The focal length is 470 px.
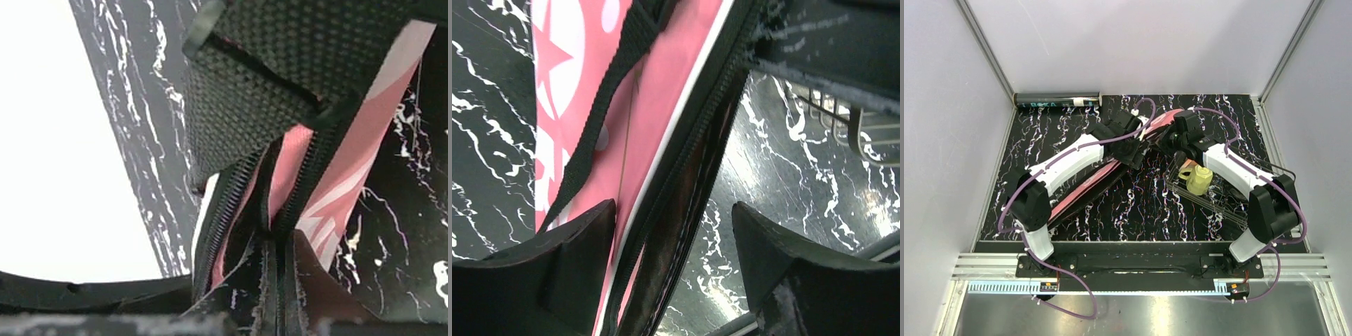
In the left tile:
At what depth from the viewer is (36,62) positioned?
2.391ft

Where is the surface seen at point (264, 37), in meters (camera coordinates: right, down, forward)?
(0.007, -0.023, 0.082)

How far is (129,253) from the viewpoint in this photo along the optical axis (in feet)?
2.571

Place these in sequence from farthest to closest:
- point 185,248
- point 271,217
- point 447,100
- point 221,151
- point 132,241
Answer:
point 132,241 > point 185,248 > point 447,100 > point 271,217 > point 221,151

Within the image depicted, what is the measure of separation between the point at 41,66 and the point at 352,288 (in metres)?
0.573

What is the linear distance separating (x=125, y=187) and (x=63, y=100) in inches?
6.29

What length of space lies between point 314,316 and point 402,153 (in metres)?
0.243

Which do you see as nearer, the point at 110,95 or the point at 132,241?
the point at 110,95

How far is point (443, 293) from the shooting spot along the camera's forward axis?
29.9cm

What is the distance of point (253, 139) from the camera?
3.77 inches

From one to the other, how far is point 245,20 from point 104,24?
0.602 metres

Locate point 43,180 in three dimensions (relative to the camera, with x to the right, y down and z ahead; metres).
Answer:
(-0.264, 0.020, 0.728)

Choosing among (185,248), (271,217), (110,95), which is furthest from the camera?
(110,95)

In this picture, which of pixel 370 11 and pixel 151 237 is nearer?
pixel 370 11

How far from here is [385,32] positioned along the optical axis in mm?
77

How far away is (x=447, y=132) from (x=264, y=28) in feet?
0.725

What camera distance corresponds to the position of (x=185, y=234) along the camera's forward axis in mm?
630

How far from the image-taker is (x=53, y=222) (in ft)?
2.404

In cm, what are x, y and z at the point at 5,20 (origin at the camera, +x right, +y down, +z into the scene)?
(-30.8, -20.9, 71.2)

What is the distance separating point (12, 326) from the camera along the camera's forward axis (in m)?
0.036

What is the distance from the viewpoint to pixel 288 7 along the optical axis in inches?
3.01

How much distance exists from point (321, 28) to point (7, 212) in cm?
71.0

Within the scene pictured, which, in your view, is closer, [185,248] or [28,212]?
[185,248]
